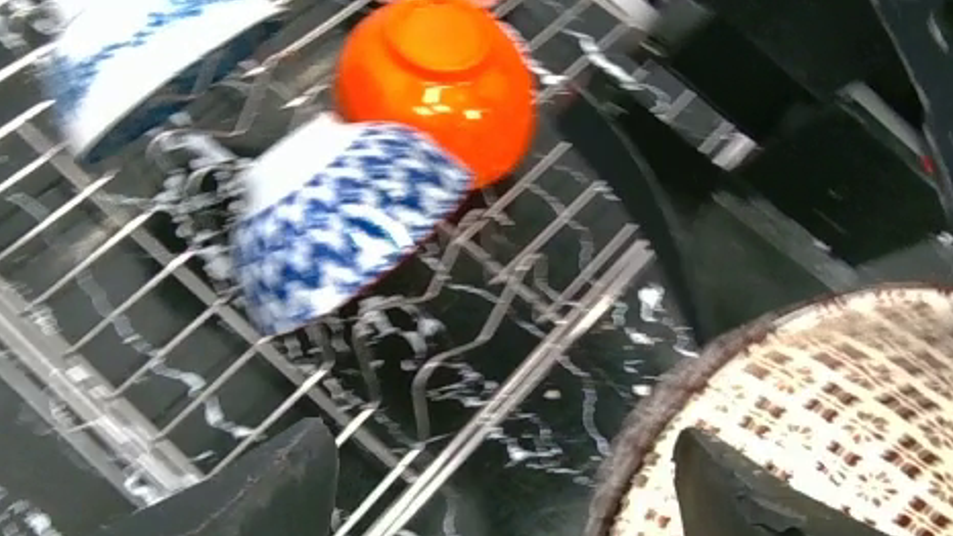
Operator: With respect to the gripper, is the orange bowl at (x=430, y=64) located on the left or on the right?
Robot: left
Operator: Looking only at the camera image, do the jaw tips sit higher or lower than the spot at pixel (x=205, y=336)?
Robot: lower
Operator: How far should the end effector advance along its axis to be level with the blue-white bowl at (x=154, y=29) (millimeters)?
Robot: 216 mm
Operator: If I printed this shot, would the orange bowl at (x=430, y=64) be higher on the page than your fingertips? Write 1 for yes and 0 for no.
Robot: 1
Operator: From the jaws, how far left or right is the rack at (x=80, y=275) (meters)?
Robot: 0.222 m left
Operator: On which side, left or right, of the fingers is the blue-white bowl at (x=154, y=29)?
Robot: left
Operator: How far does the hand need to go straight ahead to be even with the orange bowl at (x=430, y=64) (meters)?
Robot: 0.264 m
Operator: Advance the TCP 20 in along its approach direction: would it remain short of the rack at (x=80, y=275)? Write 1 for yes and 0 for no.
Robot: 0
